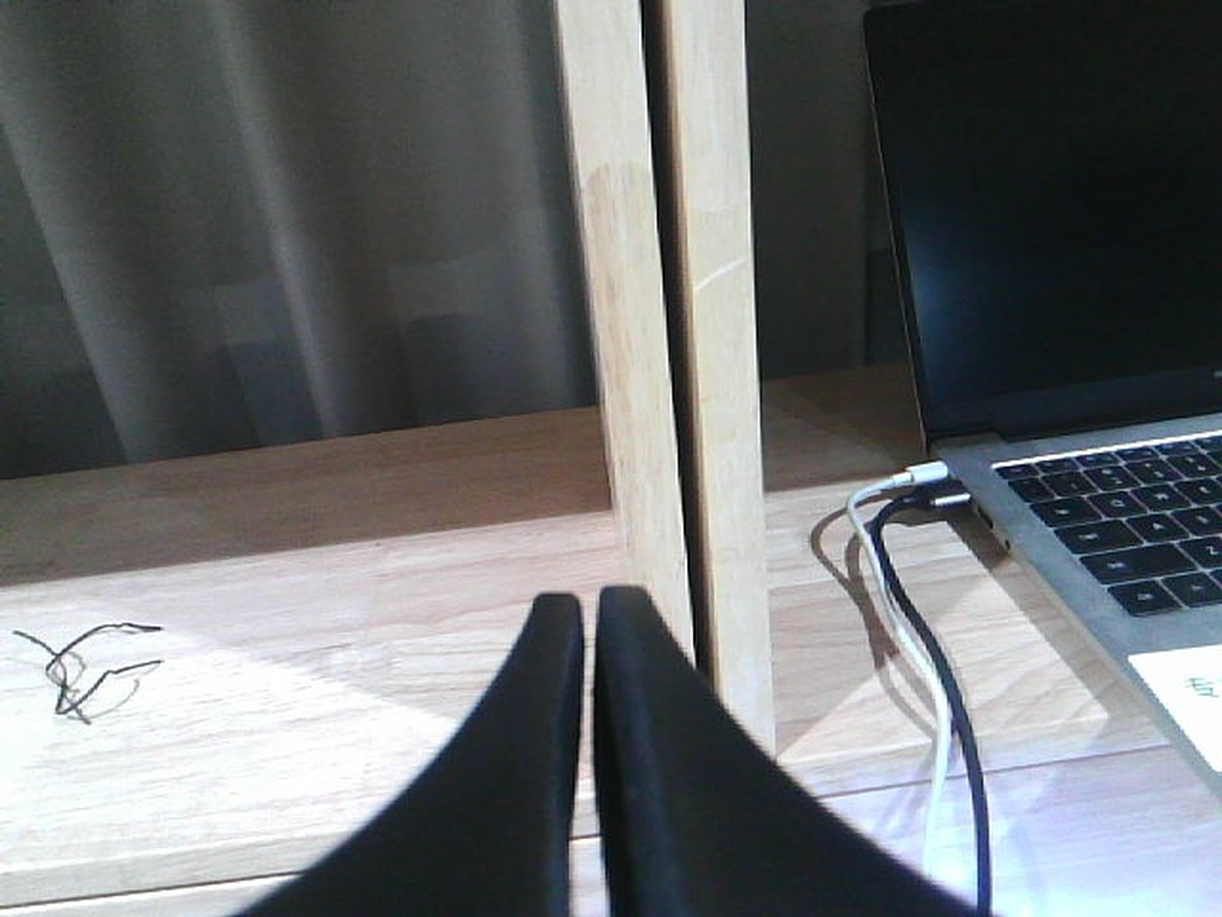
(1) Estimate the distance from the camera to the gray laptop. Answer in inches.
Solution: 18.2 inches.
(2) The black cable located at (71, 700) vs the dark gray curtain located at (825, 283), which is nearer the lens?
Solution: The black cable.
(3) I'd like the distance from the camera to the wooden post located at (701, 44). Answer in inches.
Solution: 8.7 inches.
